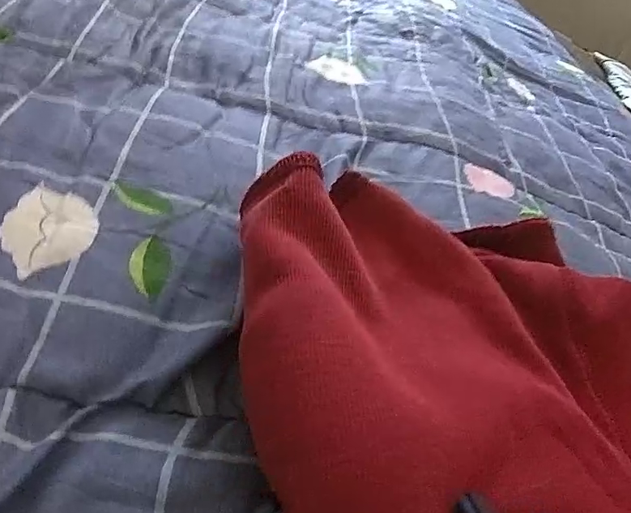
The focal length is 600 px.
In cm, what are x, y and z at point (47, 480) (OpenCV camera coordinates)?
(-8.5, 6.5, 16.3)

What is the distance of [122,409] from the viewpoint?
0.192 metres

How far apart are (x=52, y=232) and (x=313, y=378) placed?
0.439 feet

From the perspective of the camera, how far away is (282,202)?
0.227m

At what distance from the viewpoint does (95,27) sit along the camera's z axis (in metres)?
0.370

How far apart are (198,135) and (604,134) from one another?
51.6 centimetres

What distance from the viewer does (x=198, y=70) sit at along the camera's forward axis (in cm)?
38.0

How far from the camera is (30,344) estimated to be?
19.1cm

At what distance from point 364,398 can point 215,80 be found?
28.4cm

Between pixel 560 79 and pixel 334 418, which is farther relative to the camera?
pixel 560 79

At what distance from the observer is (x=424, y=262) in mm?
231

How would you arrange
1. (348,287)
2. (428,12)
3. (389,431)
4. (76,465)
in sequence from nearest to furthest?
(389,431) → (76,465) → (348,287) → (428,12)

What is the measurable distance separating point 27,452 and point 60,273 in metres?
0.074

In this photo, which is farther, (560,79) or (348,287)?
(560,79)

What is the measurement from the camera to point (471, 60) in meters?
0.601

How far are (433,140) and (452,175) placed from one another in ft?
0.134

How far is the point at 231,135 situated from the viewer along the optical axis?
0.335 metres

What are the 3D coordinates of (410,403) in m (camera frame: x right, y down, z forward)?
(0.025, 0.039, 0.154)

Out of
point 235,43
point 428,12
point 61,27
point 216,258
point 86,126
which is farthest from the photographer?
point 428,12

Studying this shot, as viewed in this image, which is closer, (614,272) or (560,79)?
(614,272)

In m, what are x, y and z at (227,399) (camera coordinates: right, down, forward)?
(-0.032, 0.050, 0.210)

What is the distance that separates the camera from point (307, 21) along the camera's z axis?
52.5 centimetres

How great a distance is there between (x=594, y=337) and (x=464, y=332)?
0.298 feet
